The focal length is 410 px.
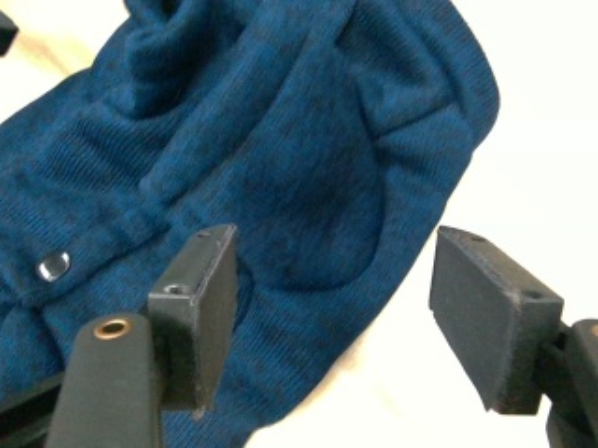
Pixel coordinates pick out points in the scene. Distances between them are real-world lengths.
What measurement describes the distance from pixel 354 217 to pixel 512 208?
0.069 meters

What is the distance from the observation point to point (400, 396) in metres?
0.144

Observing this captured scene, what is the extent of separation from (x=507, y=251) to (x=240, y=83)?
0.125 meters

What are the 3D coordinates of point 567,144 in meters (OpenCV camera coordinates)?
(0.120, -0.035, 0.181)

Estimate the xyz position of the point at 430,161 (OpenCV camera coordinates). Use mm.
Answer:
(52, -25, 162)

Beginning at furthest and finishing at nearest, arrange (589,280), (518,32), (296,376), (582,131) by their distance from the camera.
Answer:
1. (518,32)
2. (582,131)
3. (589,280)
4. (296,376)

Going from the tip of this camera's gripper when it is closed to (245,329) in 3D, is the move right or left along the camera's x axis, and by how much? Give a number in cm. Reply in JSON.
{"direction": "left", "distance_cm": 2.6}

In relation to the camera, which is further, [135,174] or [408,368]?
[135,174]

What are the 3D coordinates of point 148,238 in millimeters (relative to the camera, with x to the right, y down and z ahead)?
(-62, 6, 167)

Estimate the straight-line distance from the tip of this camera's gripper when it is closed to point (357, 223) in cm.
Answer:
5.0

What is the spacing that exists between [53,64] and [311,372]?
23.0 centimetres

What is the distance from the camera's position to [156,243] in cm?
16.8

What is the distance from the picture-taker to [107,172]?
17.6 centimetres

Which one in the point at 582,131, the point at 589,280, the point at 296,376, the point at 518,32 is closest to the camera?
the point at 296,376

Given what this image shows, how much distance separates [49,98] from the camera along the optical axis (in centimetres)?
20.8

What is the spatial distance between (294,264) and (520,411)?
0.087 metres

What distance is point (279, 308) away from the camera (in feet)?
0.468

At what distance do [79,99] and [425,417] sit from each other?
0.213 m

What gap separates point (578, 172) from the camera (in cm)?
17.5

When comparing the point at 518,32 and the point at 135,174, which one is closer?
the point at 135,174

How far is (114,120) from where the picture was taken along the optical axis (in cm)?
17.6

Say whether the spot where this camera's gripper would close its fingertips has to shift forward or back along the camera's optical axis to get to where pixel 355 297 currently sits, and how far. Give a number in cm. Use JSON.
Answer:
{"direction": "forward", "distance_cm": 3.6}

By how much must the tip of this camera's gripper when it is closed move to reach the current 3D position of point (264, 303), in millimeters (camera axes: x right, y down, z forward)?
(-20, 22, 31)

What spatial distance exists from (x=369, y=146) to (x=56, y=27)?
22.0 cm

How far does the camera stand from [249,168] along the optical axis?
0.502 feet

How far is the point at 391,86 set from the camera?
170 mm

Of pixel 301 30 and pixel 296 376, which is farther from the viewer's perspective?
pixel 301 30
